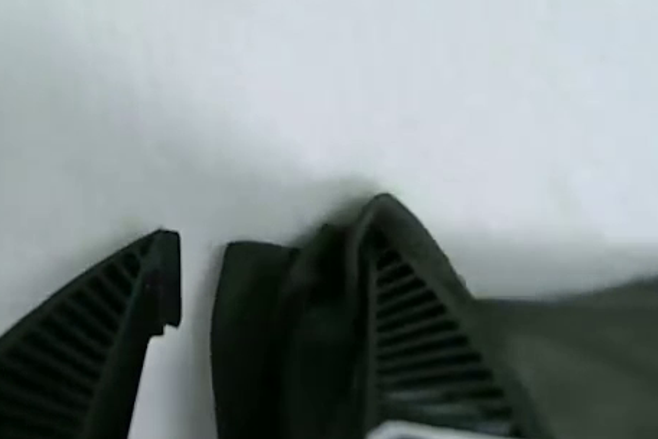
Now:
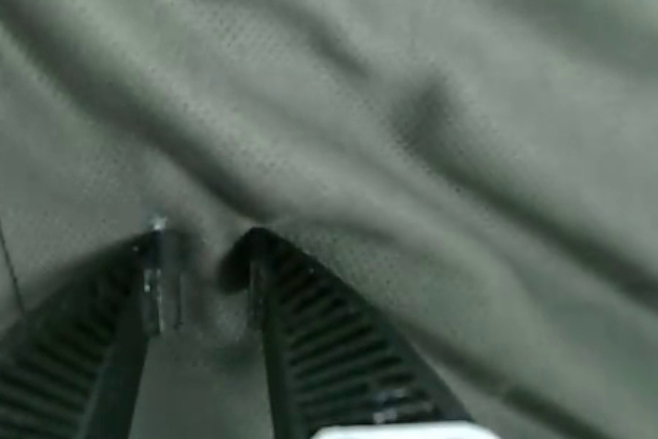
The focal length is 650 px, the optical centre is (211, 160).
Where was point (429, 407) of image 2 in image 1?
on the gripper
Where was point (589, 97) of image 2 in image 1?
out of view
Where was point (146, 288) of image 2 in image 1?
on the gripper
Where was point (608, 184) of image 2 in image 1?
out of view
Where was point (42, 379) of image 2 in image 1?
on the gripper
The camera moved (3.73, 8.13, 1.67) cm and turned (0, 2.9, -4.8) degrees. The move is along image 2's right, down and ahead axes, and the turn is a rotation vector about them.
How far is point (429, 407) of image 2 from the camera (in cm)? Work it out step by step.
Match in image 1: it moves with the camera, so can't triangulate
Estimated depth ≈ 8.1 cm
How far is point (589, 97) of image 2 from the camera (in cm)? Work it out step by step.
Match in image 1: out of view, so can't triangulate
Estimated depth ≈ 12.4 cm
